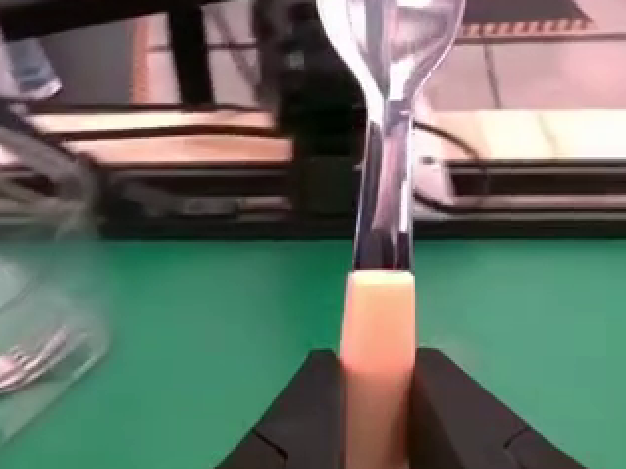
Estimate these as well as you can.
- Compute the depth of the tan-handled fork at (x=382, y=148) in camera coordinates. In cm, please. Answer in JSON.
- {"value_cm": 11}
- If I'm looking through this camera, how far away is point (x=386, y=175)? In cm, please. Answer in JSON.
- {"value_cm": 10}
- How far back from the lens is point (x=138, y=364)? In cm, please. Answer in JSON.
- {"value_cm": 37}
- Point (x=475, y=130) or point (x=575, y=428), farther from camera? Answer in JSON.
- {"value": "point (x=475, y=130)"}
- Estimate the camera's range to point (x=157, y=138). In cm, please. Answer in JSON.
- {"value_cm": 55}
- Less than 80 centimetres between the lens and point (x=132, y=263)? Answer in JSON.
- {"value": true}
